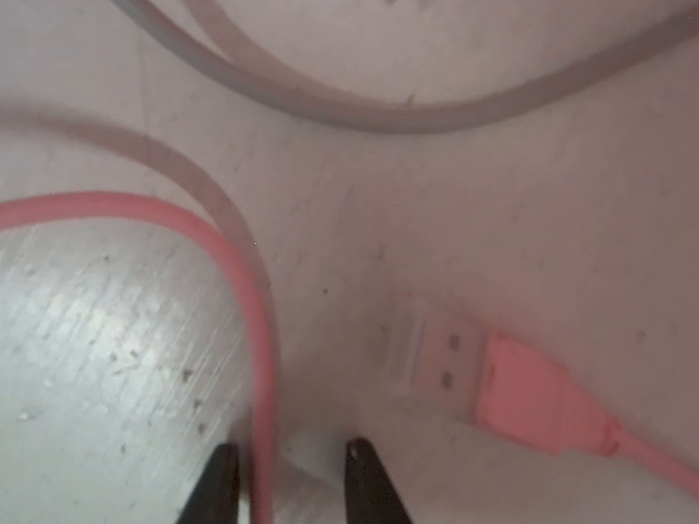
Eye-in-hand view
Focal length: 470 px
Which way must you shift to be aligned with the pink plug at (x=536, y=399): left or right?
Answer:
right
